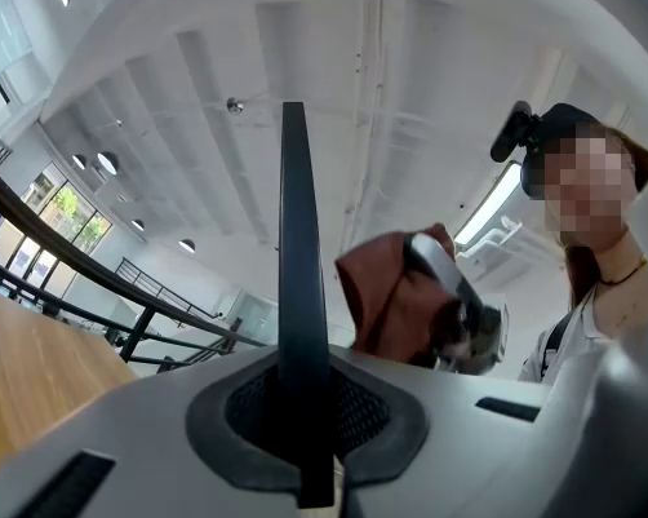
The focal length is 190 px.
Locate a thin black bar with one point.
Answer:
[296,308]

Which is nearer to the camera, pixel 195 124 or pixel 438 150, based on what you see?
pixel 438 150

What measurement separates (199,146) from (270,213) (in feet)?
7.57

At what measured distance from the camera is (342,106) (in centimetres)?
208.4

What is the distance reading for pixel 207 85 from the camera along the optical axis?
87.71 inches

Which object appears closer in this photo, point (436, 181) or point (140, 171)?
point (436, 181)

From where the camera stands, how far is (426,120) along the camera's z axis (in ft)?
6.11

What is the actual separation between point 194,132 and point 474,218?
196.36 inches

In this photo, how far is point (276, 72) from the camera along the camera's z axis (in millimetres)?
1879

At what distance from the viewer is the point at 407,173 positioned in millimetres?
2549

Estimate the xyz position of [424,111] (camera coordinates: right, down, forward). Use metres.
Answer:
(1.169, -1.623, 1.790)

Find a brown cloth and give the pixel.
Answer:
(385, 297)

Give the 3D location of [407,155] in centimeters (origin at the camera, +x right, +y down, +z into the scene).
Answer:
(112.2, -133.8, 233.3)

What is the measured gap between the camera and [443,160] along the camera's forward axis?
2184 mm

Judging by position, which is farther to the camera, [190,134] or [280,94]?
[190,134]

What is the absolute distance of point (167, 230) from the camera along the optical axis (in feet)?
19.79

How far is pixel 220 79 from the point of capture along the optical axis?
2117 mm

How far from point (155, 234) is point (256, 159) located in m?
5.87

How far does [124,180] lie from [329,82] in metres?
7.32
